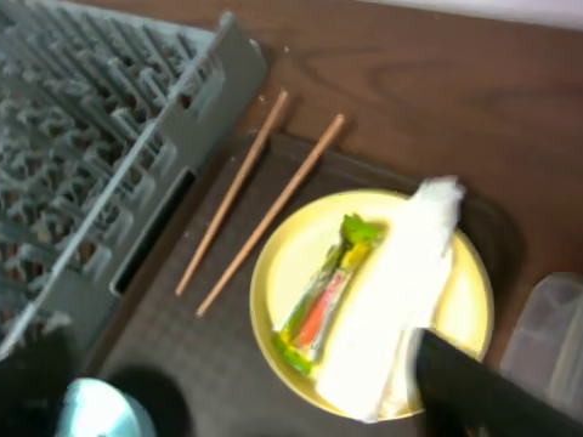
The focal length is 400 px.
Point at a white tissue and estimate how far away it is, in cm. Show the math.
Pixel: (402, 278)
Edge pixels: (359, 284), (435, 307)
Size in pixels = √((435 − 359)² + (307 − 284)²) = 79 px
True size ≈ 6.1 cm
Distance from the camera = focal length × true size ÷ size in pixels = 400 × 6.1 ÷ 79 = 30.9 cm
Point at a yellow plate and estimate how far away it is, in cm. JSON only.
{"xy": [292, 259], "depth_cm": 36.8}
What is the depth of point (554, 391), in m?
0.20
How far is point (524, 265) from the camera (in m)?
0.31
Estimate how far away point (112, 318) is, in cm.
39.8
